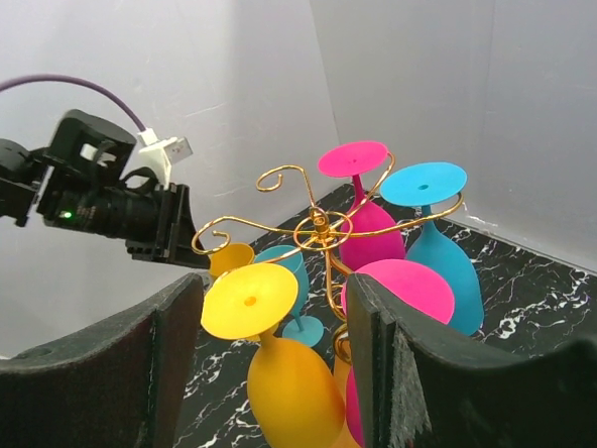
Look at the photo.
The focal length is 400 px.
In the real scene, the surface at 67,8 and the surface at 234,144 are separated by 15.0 in, point to point.
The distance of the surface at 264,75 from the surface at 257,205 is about 11.8 in.
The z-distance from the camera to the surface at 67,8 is 25.3 in.
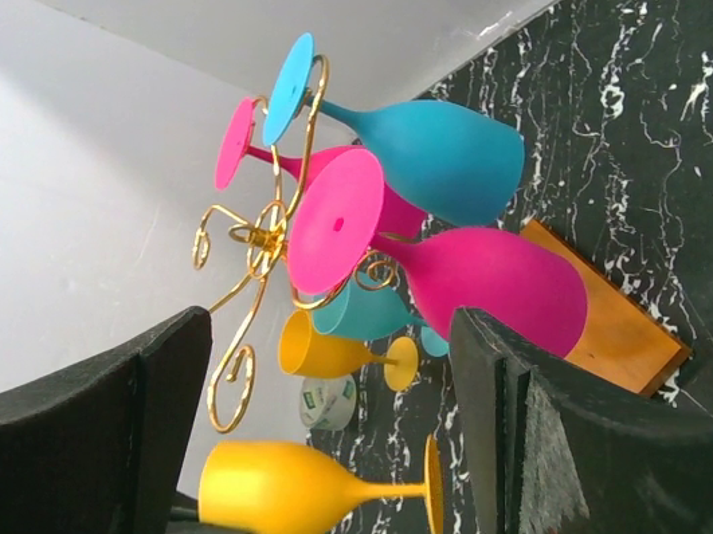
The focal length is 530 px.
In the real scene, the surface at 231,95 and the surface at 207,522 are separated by 30.6 in, point to point.
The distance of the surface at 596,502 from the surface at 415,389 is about 25.2 in.
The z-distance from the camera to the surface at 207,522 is 14.7 in.
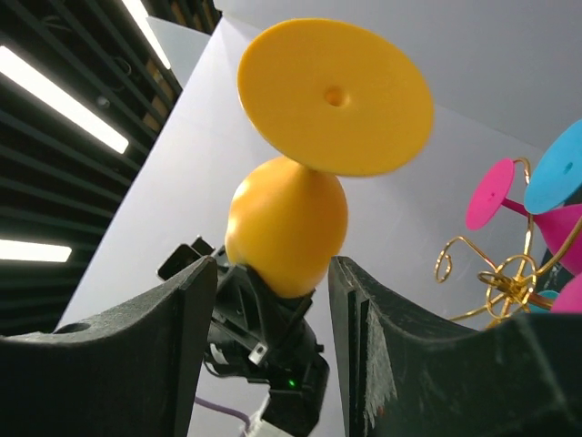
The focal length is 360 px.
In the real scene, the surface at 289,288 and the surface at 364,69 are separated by 5.9 in, point to point.
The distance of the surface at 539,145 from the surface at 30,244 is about 100.7 in.
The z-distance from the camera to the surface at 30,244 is 84.6 in.
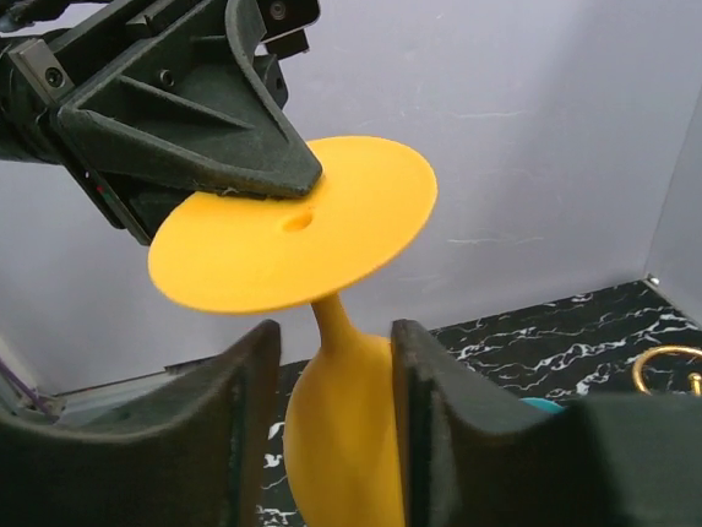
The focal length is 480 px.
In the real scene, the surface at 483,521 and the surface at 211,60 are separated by 7.0 in, point to point.
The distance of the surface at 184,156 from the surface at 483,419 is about 4.6 in.
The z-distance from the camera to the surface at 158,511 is 2.2 in.
